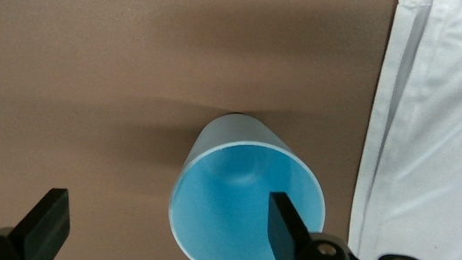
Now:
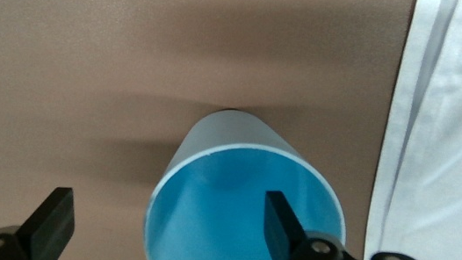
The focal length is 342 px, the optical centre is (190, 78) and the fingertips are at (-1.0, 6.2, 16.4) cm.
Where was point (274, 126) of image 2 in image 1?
[273, 128]
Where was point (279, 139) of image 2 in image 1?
[277, 139]
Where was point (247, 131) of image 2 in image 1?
[250, 131]
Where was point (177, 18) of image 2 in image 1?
[186, 18]
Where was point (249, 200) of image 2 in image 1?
[251, 189]
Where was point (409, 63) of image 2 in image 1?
[386, 76]
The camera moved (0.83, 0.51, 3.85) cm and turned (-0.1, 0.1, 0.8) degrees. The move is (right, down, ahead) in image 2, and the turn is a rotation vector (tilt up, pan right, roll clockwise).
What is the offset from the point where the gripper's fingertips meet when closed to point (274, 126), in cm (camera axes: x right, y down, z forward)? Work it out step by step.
Same point in image 1: (273, 128)
Lens distortion: small
Corrected for the turn = (273, 128) rotated by (0.1, -0.1, -0.8) degrees = (273, 126)
Disparity in x = 273 − 274 = -1 px, too small to triangulate
Depth by eye ≈ 20.6 cm
Right of the camera = (x − centre x) × depth / focal length = (274 − 190) × 20.6 / 342 = 5.1 cm
Down from the camera = (y − centre y) × depth / focal length = (126 − 78) × 20.6 / 342 = 2.9 cm
Offset = (right, down, depth) − fingertips = (5.1, 2.9, 20.6) − (-1.0, 6.2, 16.4) = (6.1, -3.3, 4.2) cm
Between the fingers? no
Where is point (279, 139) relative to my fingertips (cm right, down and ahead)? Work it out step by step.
Same point in image 1: (277, 139)
Lens distortion: small
Corrected for the turn = (277, 139) rotated by (0.1, -0.1, -0.8) degrees = (277, 137)
Disparity in x = 277 − 279 = -2 px, too small to triangulate
Depth by eye ≈ 15.7 cm
Right of the camera = (x − centre x) × depth / focal length = (279 − 190) × 15.7 / 342 = 4.1 cm
Down from the camera = (y − centre y) × depth / focal length = (139 − 78) × 15.7 / 342 = 2.8 cm
Offset = (right, down, depth) − fingertips = (4.1, 2.8, 15.7) − (-1.0, 6.2, 16.4) = (5.1, -3.4, -0.7) cm
Between the fingers? no
